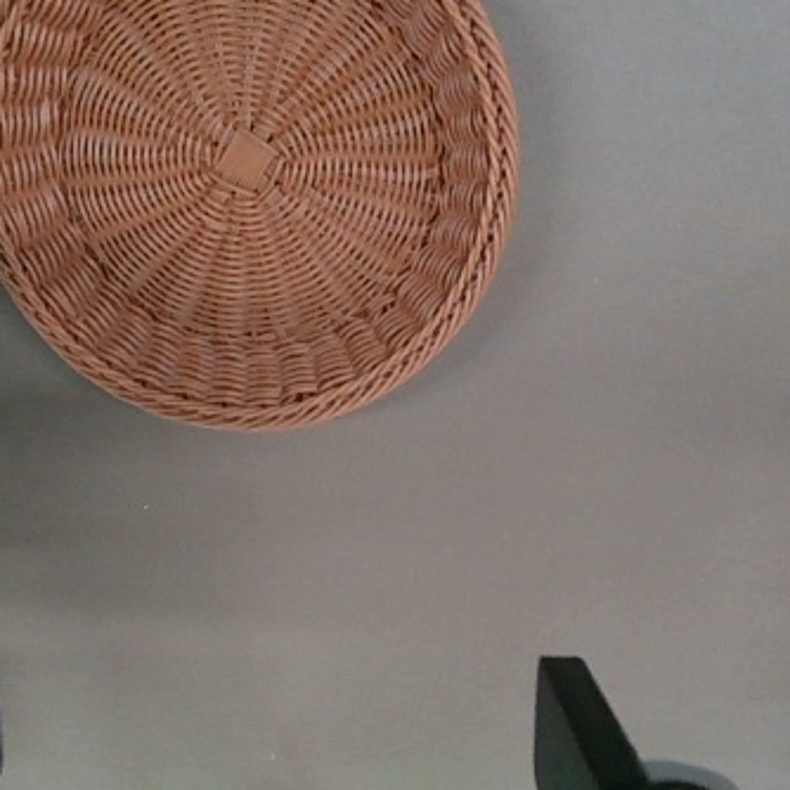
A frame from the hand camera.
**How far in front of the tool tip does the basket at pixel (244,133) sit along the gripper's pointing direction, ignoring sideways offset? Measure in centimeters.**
37.7 cm.

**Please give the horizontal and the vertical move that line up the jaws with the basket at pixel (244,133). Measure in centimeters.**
Left 4.0 cm, then up 12.8 cm.

